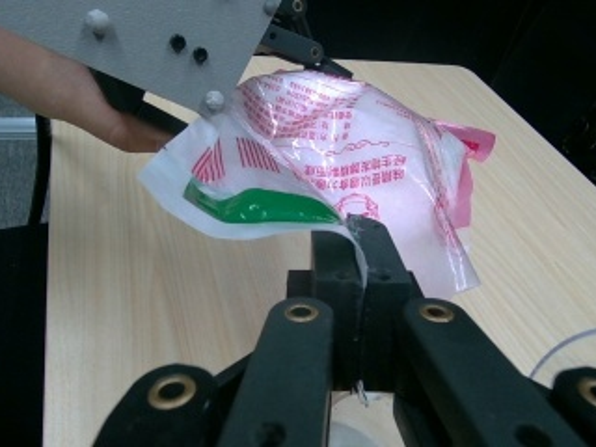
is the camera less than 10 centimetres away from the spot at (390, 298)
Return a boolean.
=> true
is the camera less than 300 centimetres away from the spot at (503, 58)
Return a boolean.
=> true
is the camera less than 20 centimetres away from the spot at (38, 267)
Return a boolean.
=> false
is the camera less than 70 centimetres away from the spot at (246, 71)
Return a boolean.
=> true
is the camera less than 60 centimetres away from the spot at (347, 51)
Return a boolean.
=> false
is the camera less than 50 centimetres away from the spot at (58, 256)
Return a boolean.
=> true
